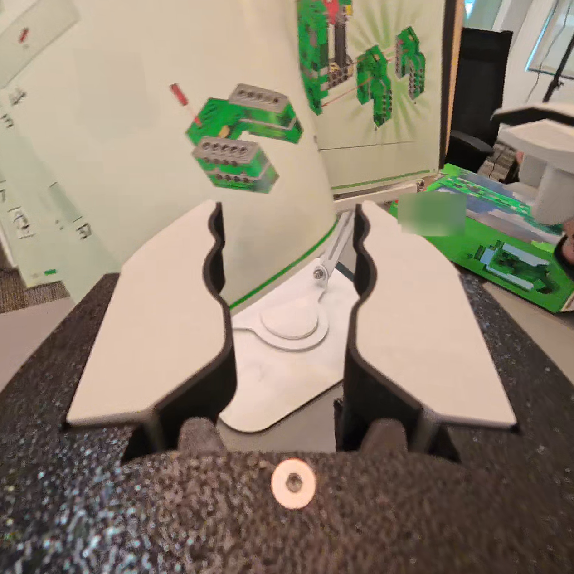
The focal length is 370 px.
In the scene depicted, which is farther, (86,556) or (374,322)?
(374,322)

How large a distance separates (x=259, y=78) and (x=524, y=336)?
0.156m

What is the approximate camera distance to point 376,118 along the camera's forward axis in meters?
0.278

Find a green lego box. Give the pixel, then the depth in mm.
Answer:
(514, 242), 478 mm

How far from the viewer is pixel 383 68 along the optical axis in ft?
0.871

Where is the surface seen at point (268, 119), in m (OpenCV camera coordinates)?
(-0.009, -0.083, 0.170)

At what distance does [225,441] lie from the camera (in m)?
0.304

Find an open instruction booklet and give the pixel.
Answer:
(146,58)

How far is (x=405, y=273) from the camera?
0.093 m

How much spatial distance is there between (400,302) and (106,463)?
63 mm

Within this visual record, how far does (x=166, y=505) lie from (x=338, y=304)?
15.35 inches

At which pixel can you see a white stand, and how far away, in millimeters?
(288,360), 365 millimeters

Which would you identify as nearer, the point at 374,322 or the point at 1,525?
the point at 1,525

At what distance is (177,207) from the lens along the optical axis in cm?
17.6

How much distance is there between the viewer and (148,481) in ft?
0.179

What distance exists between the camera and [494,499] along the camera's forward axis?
5.3 cm

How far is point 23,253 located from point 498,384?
0.232 metres

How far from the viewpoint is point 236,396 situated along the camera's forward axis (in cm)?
32.9

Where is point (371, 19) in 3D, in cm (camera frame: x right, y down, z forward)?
(6.3, -20.0, 24.3)
